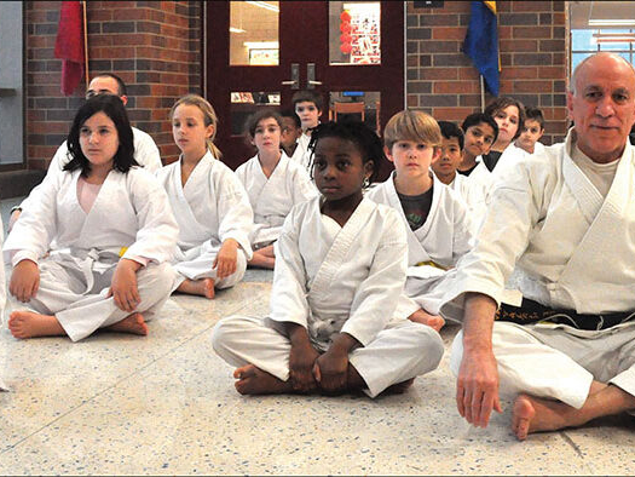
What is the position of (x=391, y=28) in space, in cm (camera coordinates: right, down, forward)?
(61, -174, 837)

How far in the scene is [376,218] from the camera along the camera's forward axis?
2725mm

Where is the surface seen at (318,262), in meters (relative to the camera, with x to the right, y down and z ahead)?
(0.00, 0.06, 2.73)

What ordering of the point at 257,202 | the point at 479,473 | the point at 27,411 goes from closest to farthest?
1. the point at 479,473
2. the point at 27,411
3. the point at 257,202

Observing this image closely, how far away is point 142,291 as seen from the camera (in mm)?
3456

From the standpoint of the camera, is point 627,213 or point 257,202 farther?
point 257,202

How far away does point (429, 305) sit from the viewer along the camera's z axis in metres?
3.51

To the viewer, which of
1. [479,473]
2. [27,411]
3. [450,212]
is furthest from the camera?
[450,212]

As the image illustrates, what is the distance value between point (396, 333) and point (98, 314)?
1239mm

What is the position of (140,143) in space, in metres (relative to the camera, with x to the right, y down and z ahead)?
(-0.87, -0.47, 5.12)

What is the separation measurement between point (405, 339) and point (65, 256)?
1.61 metres

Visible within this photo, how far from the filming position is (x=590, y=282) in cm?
232

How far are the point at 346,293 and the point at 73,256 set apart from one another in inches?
52.7

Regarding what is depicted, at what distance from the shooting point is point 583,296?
2318mm

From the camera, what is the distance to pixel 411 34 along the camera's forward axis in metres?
8.27

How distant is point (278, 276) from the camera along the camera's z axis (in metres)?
2.72

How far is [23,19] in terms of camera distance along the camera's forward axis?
8.56m

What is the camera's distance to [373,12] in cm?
847

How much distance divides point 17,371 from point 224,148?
617 cm

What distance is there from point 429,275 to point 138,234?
3.34 ft

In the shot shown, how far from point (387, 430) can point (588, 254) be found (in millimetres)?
608

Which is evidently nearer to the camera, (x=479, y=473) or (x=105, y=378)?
(x=479, y=473)

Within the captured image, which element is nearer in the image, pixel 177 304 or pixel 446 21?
pixel 177 304
